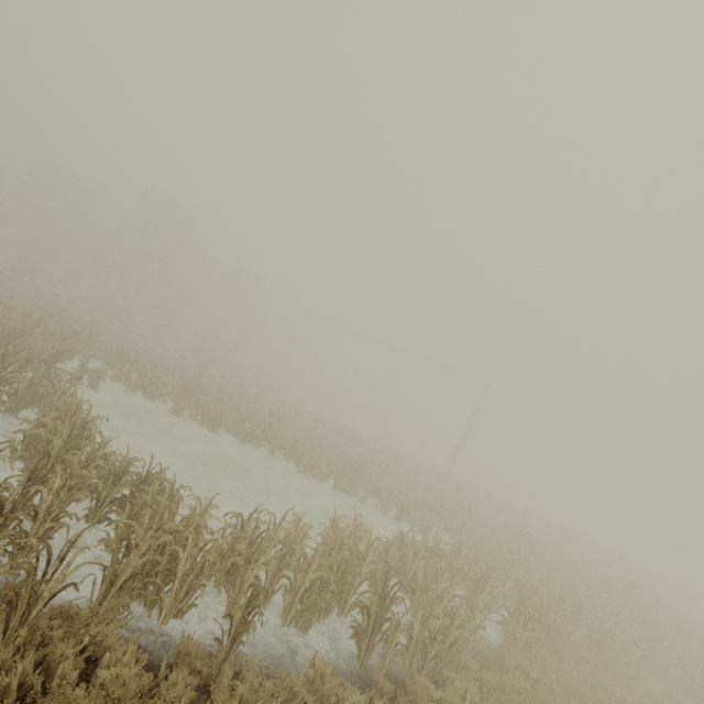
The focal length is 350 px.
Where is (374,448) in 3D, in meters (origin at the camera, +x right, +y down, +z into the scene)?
(2.04, 8.72, 31.88)

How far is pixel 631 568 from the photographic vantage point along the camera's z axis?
32.9 m

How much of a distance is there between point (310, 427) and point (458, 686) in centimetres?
2492

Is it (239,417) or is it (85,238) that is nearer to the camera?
(239,417)

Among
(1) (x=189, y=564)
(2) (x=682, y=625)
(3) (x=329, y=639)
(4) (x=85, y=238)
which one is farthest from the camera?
(4) (x=85, y=238)

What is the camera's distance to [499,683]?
7.85m

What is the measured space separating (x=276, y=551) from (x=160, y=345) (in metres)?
30.5

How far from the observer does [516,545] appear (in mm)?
18359

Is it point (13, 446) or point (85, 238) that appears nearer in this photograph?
point (13, 446)

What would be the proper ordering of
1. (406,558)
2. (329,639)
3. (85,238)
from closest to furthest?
(329,639), (406,558), (85,238)

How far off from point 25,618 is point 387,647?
21.0 feet

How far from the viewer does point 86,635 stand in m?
4.85

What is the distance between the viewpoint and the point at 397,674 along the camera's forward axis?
7.53 m

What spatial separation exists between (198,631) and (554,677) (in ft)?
32.0

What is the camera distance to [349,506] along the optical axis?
18562 mm

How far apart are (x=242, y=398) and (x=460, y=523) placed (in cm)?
1470

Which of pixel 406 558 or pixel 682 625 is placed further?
pixel 682 625

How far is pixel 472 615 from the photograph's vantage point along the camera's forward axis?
928 cm

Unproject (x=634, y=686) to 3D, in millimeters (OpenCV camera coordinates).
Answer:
(8861, 10519, 11055)
